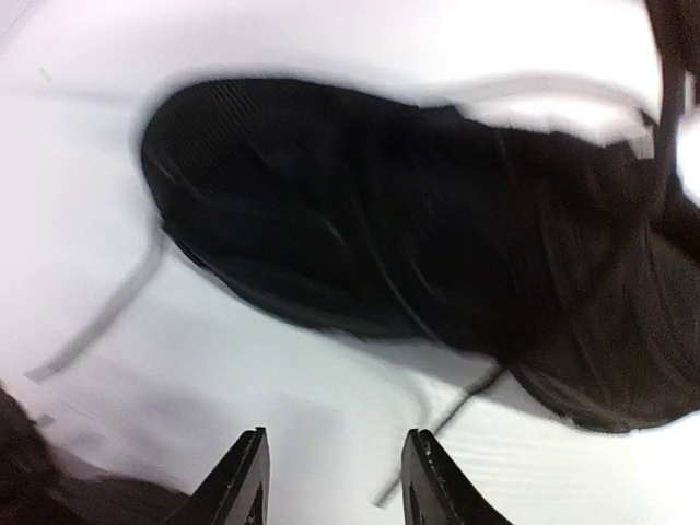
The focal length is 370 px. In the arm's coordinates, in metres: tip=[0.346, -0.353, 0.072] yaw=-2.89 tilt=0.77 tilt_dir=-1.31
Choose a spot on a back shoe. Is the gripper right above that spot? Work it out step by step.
Back shoe: at (361, 213)
Going straight down, the gripper lands at: (344, 418)
Offset right in the image ≈ 0.006 m
Offset up in the image ≈ 0.065 m
Image right, in the arm's axes = (cos(yaw), sin(yaw)) = (cos(-2.89), sin(-2.89)) = (-0.969, -0.249)
Image up, in the arm's axes = (-sin(yaw), cos(yaw)) = (0.249, -0.969)
Move = offset right × image right + offset up × image up = 0.006 × (-0.969, -0.249) + 0.065 × (0.249, -0.969) = (0.010, -0.064) m
Goal = tip + move = (0.346, -0.353) + (0.010, -0.064) = (0.356, -0.417) m
Length of the move = √(0.010² + (-0.064)²) = 0.065 m
Lined up (within 0.02 m)? 0.065 ≥ 0.02, so no
